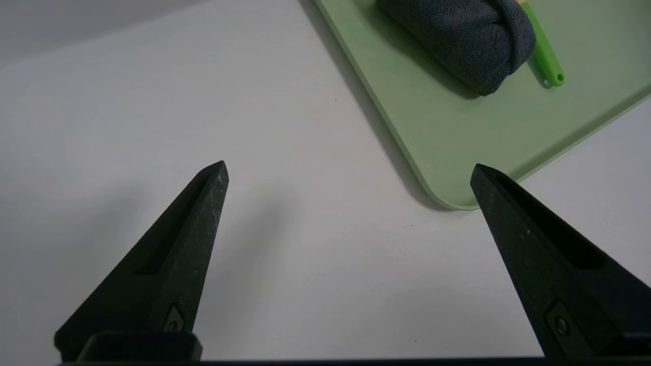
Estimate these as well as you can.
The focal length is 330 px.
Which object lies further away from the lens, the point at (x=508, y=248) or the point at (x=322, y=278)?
the point at (x=322, y=278)
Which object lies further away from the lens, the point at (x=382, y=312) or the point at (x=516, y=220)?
the point at (x=382, y=312)
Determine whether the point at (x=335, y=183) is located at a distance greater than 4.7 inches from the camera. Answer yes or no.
yes
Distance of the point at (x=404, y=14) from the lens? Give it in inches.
about 9.4 inches
